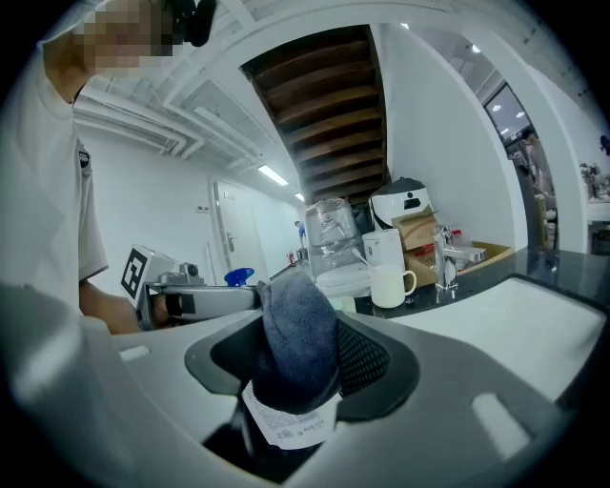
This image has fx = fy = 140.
does the camera sit more than 2.8 m from point [367, 224]
Write 1 for yes and 0 for no.

0

Point to a dark blue cloth, then give the depth in m. Write "None" for anything that's not in the picture.

[297, 334], 0.08 m

